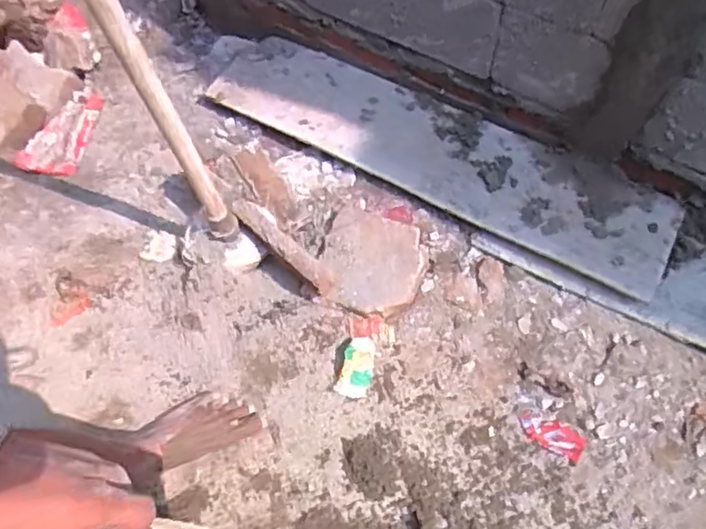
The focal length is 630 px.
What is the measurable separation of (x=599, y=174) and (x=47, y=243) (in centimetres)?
108.7

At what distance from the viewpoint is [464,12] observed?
43.14 inches

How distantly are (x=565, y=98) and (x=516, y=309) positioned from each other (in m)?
0.394

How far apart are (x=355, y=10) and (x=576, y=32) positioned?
17.41 inches

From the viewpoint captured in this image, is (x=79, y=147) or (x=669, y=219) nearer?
(x=669, y=219)

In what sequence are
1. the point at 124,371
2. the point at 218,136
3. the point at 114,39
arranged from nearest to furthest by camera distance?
the point at 114,39 < the point at 124,371 < the point at 218,136

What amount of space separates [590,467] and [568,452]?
0.041m

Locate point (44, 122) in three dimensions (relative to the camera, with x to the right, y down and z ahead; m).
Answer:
(-0.665, -0.306, 1.380)

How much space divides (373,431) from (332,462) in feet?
0.276

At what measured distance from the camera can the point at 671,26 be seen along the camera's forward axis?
0.909 metres

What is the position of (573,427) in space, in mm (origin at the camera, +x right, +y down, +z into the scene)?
(379, 280, 1084)

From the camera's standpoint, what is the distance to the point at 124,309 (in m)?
1.179

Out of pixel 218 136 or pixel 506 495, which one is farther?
pixel 218 136

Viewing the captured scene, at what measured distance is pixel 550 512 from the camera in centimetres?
101.8

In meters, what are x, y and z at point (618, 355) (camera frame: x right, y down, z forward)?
(0.470, 0.161, 1.113)

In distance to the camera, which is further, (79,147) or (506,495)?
(79,147)

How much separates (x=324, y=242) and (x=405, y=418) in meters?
0.349

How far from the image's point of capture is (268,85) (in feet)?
4.561

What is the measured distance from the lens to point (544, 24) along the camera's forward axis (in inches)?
40.43

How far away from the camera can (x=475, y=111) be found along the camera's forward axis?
1277mm

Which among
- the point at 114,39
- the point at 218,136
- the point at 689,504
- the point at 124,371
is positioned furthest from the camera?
the point at 218,136

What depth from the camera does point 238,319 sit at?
3.743ft

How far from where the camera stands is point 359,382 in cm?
109.9
